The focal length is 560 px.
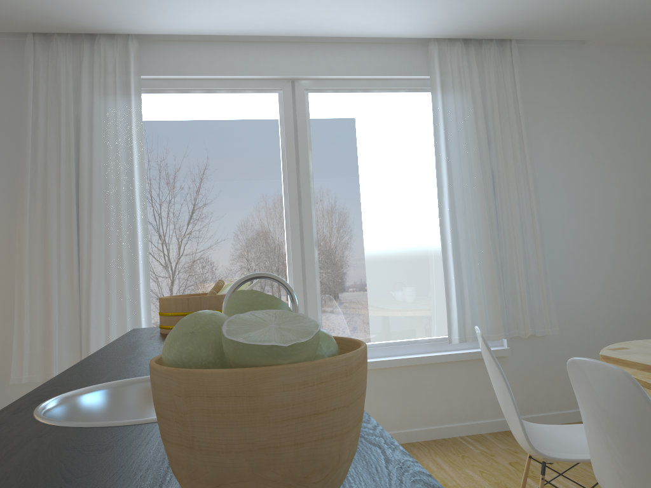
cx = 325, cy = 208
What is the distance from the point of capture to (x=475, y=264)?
3.77 m

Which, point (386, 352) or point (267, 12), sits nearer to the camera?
point (267, 12)

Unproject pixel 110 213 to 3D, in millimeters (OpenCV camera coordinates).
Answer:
(-1301, 32, 3402)

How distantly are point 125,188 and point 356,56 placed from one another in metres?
1.77

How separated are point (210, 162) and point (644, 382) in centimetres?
276

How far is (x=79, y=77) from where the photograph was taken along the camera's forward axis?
11.6 feet

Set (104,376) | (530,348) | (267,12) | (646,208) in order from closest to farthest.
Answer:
(104,376), (267,12), (530,348), (646,208)

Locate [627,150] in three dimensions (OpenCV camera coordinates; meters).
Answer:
(2.25, -0.43, 4.20)

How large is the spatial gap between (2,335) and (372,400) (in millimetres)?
2286

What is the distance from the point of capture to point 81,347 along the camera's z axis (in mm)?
3297

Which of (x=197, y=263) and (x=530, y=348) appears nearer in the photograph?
(x=197, y=263)

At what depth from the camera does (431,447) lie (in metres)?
3.54

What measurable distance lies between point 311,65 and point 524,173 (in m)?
1.67

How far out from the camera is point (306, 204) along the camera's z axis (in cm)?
378

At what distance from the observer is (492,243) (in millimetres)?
3811

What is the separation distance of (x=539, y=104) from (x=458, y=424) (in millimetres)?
2326

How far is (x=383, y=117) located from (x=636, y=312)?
2301mm

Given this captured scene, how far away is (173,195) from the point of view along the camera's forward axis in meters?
3.67

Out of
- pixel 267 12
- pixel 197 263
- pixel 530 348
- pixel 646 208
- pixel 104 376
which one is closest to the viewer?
pixel 104 376

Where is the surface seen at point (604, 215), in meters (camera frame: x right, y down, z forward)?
(2.03, 0.05, 4.10)

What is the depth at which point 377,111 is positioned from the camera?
13.1ft

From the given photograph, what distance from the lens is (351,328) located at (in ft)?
12.4

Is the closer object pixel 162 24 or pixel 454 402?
pixel 162 24
